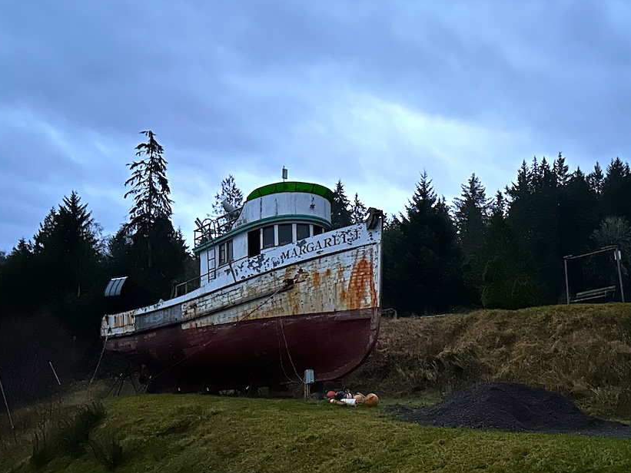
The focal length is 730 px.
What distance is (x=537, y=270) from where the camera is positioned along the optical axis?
44.6 metres

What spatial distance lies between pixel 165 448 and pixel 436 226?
30.2m

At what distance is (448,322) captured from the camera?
24.7 meters

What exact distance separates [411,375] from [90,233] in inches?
1499

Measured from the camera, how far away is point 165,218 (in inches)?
1872

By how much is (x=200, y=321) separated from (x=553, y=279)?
114 feet

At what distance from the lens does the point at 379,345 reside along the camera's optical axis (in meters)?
24.8

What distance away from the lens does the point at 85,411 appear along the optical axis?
15.5m

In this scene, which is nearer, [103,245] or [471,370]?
[471,370]

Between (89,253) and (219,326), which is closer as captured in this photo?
(219,326)

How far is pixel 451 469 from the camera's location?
8.39 m

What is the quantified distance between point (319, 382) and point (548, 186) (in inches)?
1868

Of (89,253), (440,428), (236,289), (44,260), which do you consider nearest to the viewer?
(440,428)

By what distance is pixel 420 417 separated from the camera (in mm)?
11809

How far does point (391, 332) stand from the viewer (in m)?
26.3

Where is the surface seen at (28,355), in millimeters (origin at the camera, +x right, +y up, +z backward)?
(-10197, -4217, -27061)

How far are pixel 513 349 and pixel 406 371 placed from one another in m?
3.56

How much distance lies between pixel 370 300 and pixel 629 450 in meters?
10.0

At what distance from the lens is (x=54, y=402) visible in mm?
21025

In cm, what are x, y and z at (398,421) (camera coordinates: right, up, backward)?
(133, -295, -1170)

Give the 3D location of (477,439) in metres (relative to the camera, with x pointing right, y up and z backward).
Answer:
(2.05, -2.57, -9.19)

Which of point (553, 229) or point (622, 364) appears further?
point (553, 229)

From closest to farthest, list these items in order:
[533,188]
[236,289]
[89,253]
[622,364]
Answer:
1. [622,364]
2. [236,289]
3. [89,253]
4. [533,188]
